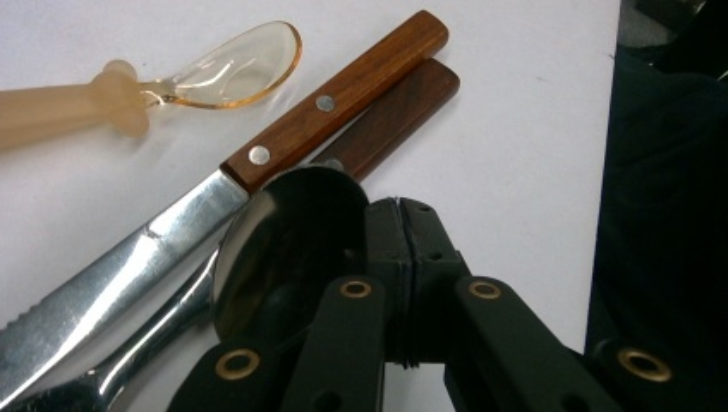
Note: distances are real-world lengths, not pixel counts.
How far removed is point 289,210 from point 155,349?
47mm

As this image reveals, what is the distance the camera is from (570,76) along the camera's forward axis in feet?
0.533

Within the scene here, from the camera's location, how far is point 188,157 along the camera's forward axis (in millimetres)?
115

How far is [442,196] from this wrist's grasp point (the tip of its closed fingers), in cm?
2.4

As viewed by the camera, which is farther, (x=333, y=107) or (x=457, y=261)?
(x=333, y=107)

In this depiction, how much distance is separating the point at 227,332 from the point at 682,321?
242 millimetres

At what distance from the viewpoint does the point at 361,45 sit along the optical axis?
14.6 cm

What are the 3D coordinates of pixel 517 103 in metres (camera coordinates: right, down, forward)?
(0.062, -0.041, 0.150)

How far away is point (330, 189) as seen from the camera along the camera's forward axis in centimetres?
8.9

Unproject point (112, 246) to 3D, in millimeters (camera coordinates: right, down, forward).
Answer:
(-69, 11, 101)

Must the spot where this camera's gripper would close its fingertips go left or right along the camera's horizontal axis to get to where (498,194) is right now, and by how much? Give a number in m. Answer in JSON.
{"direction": "right", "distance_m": 0.038}

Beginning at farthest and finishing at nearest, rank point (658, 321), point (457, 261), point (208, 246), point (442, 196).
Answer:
point (658, 321), point (442, 196), point (208, 246), point (457, 261)

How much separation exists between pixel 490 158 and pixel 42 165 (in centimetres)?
14.2

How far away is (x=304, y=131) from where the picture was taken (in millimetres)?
114

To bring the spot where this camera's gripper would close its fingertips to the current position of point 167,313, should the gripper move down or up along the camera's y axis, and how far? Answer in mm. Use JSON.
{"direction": "down", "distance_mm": 19}

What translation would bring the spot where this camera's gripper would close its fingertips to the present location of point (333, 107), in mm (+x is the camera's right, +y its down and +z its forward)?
(-19, -39, 6)

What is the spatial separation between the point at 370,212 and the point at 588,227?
0.288ft

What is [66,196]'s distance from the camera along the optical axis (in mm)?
104

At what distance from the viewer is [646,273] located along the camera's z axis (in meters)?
0.219

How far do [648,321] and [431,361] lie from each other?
0.198 meters

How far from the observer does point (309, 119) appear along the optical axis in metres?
0.116

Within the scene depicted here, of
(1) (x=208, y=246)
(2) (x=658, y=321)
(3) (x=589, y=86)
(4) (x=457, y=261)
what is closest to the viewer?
(4) (x=457, y=261)

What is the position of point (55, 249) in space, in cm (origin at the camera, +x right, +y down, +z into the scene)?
(-8.2, 1.2, 9.8)

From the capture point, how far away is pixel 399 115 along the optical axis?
12.4cm

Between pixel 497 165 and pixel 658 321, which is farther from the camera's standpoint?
pixel 658 321

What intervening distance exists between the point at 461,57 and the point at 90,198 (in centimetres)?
14.1

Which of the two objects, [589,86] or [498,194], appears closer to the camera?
[498,194]
